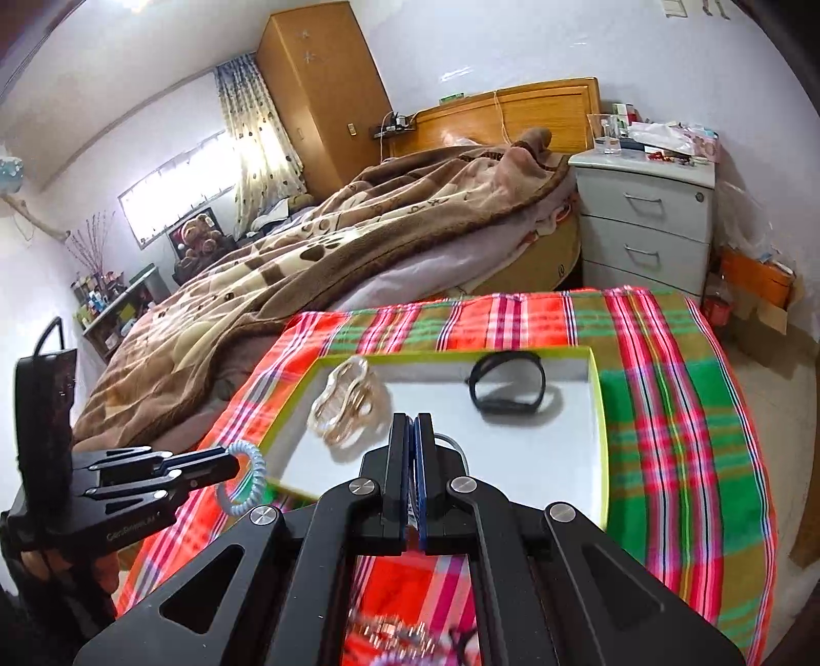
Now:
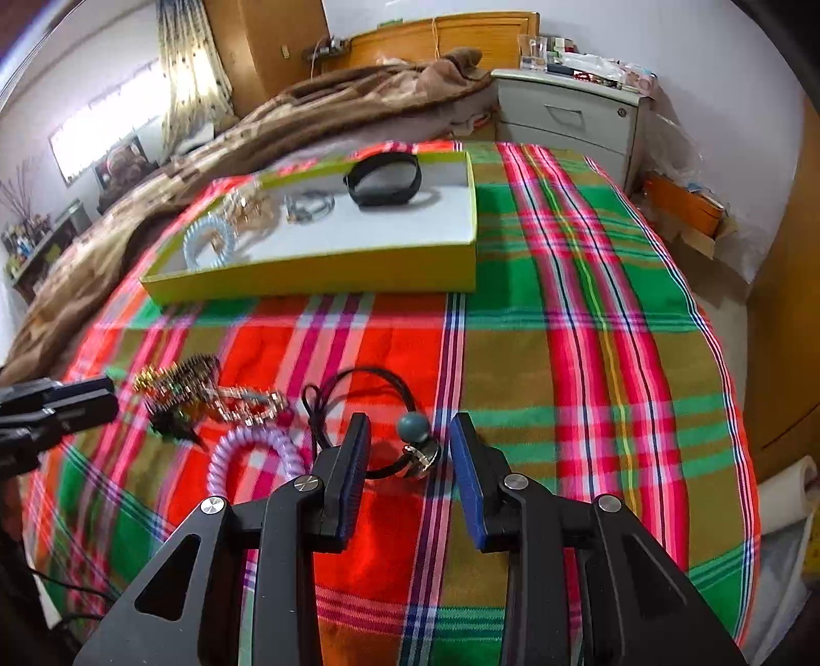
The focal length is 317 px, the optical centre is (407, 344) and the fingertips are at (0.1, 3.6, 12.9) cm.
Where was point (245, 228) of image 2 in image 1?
[358, 424]
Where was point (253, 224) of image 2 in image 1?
[367, 419]
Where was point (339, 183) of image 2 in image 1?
[455, 370]
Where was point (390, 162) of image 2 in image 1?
[512, 358]
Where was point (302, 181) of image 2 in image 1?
[415, 362]
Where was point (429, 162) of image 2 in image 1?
[550, 356]
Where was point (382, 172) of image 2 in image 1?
[503, 370]
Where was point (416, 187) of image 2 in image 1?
[542, 396]
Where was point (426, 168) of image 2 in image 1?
[547, 365]
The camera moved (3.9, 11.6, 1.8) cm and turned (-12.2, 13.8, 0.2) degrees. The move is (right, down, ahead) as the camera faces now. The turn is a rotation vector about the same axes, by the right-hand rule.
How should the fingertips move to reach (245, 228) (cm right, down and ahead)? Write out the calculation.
In image 1: (358, 424)
Lens distortion: too large to triangulate
Depth: about 24.5 cm
Right of the camera: about -14.7 cm
Down from the camera: about -10.4 cm
Offset = (right, down, depth) - fingertips = (-14.7, -10.4, 24.5) - (0.1, 3.6, 12.9) = (-14.8, -14.0, 11.6) cm
If I closed now, would that point be between the fingertips? no
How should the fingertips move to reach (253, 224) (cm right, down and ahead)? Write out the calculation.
In image 1: (367, 419)
Lens distortion: too large to triangulate
Depth: about 25.1 cm
Right of the camera: about -14.2 cm
Down from the camera: about -11.0 cm
Offset = (right, down, depth) - fingertips = (-14.2, -11.0, 25.1) - (0.1, 3.6, 12.9) = (-14.3, -14.6, 12.2) cm
If I closed now, would that point be between the fingertips? no
